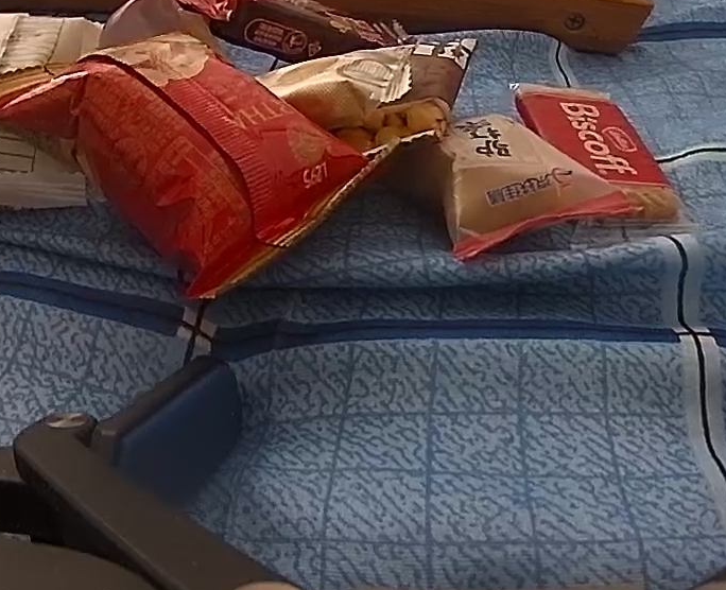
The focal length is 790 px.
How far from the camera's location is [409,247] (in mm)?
174

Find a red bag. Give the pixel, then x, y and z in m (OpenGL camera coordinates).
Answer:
(204, 168), at (-0.033, 0.025, -0.161)

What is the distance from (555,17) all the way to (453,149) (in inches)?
5.51

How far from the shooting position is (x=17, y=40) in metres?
0.207

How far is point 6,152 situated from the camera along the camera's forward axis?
0.597ft

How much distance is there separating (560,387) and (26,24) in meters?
0.184

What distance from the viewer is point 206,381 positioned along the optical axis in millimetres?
127

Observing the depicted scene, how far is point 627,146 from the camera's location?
0.216 m

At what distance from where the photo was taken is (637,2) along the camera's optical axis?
285 millimetres

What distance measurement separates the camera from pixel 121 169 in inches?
6.65

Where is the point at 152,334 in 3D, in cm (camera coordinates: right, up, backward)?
(-4.6, -0.9, -16.8)

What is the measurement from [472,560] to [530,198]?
0.289ft

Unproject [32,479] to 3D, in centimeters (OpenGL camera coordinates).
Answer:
(-3.9, -2.2, -8.6)

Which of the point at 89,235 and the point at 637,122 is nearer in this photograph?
the point at 89,235

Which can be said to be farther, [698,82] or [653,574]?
[698,82]

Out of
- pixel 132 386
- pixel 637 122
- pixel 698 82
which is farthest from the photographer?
pixel 698 82

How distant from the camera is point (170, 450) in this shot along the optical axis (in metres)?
0.112

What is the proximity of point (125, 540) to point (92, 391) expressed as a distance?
8.9cm
